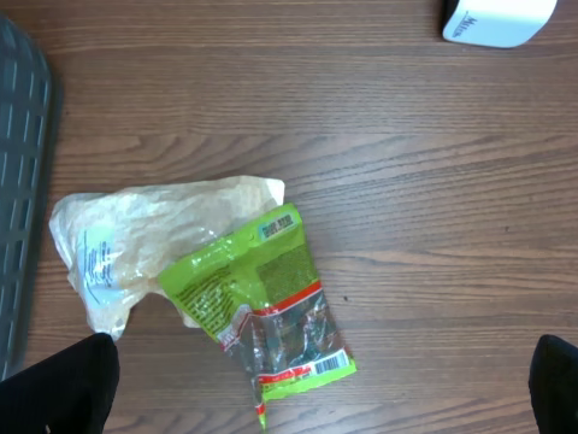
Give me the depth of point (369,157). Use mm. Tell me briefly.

The camera is 402 millimetres from point (369,157).

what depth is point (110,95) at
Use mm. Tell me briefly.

Its depth is about 404 millimetres.

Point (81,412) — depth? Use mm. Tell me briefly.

Estimated at 86 millimetres.

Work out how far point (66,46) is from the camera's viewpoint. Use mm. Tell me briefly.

Maybe 403 millimetres.

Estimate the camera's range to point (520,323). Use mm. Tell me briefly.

Roughly 405 millimetres from the viewpoint.

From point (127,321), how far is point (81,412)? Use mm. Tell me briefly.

Estimated: 343 millimetres.

